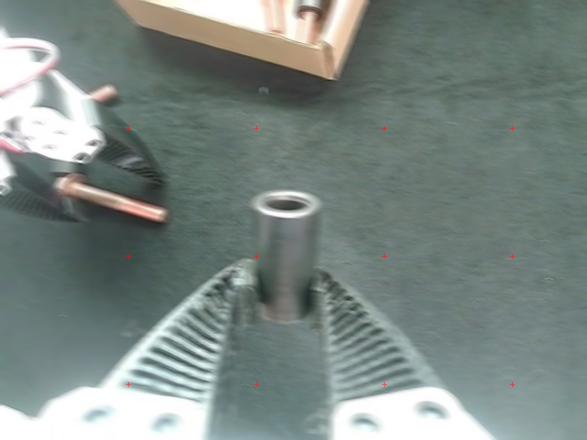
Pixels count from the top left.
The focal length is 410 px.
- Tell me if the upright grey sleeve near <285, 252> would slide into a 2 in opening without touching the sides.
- Yes
